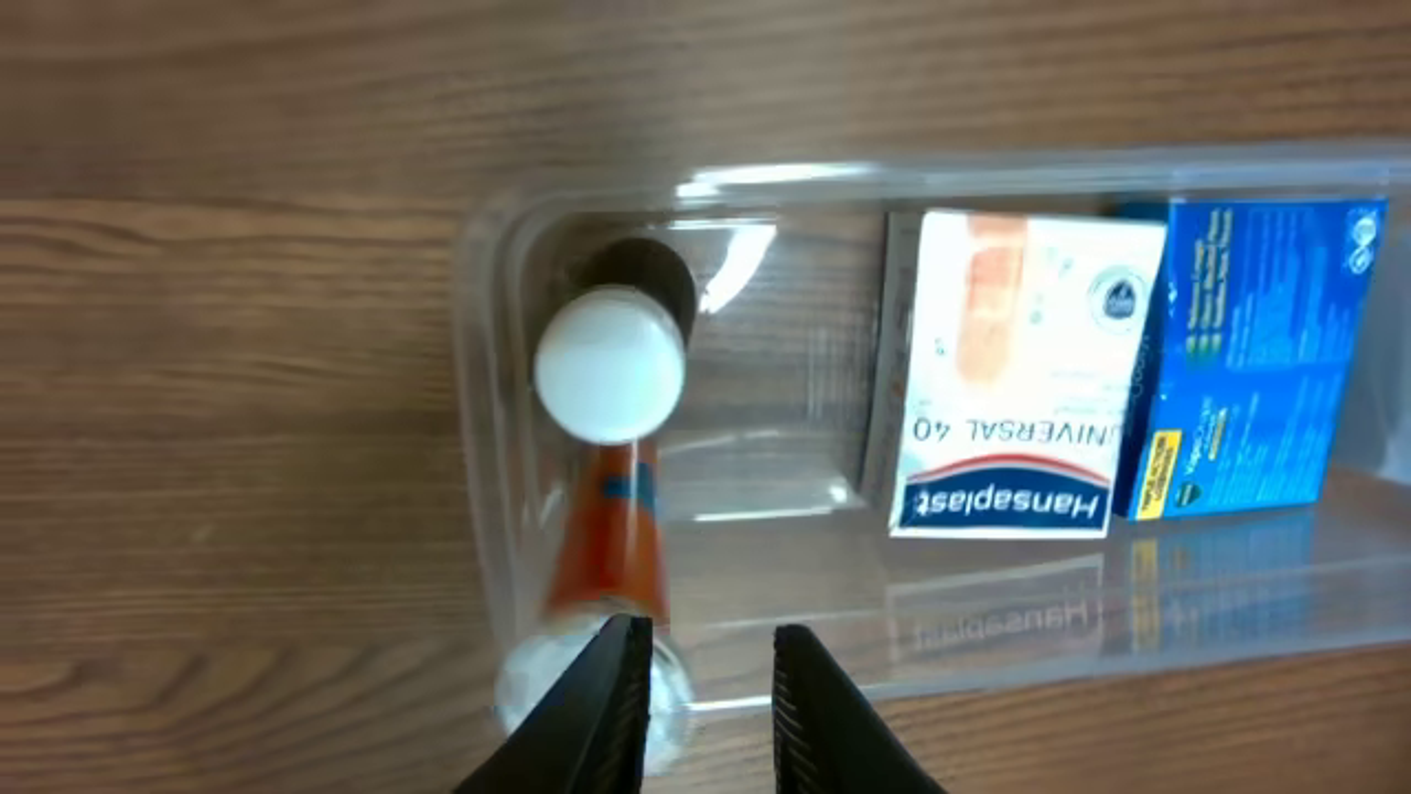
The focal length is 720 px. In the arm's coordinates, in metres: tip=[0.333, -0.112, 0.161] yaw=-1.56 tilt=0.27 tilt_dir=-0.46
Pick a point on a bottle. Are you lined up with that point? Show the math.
Bottle: at (607, 519)
Where the gripper would land: (647, 392)
Offset right in the image: about -0.013 m
Offset up in the image: about -0.018 m
Image right, in the arm's axes = (cos(yaw), sin(yaw)) = (cos(-1.56), sin(-1.56)) = (0.011, -1.000)
Image up, in the arm's axes = (-sin(yaw), cos(yaw)) = (1.000, 0.011)
Move = offset right * image right + offset up * image up = -0.013 * (0.011, -1.000) + (-0.018) * (1.000, 0.011) = (-0.018, 0.013) m
Target = tip + move = (0.333, -0.112) + (-0.018, 0.013) = (0.315, -0.099) m
Distance to move = sqrt((-0.018)^2 + 0.013^2) = 0.022 m
Lined up (within 0.02 m)? 0.022 >= 0.02, so no
